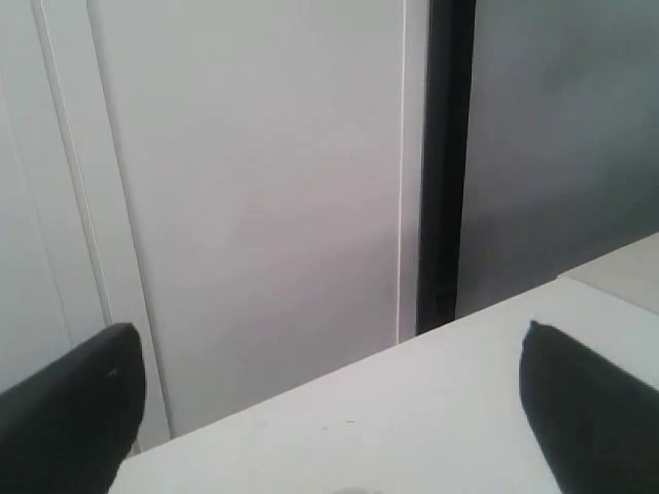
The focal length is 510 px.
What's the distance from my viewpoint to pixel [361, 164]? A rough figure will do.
roughly 1.00 meters
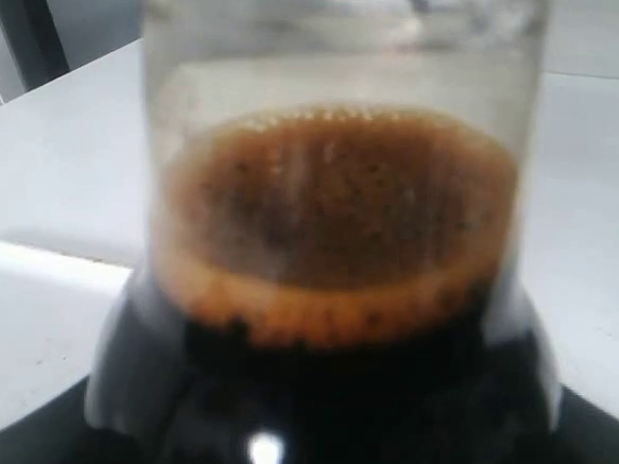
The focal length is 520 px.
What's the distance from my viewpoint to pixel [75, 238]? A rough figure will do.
roughly 0.38 meters
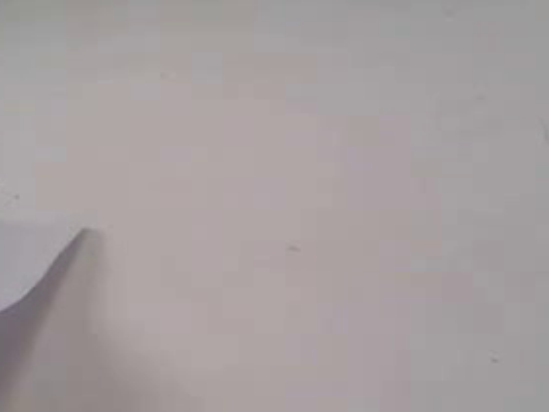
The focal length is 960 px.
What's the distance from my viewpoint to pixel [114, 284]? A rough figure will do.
roughly 0.32 meters
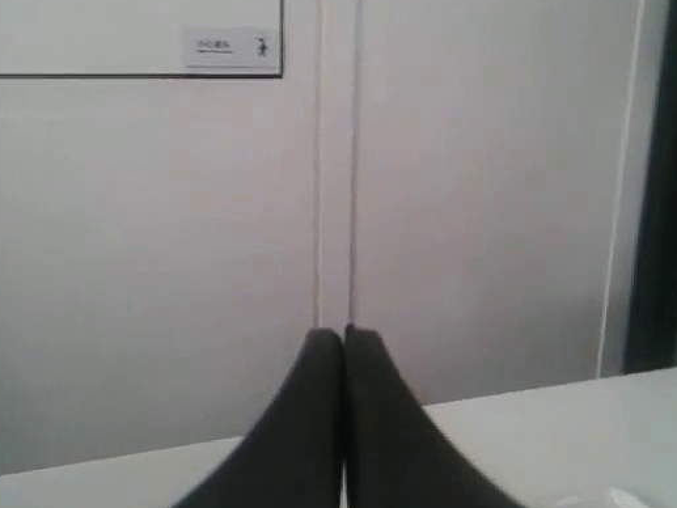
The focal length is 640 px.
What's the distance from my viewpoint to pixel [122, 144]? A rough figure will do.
roughly 1.00 meters
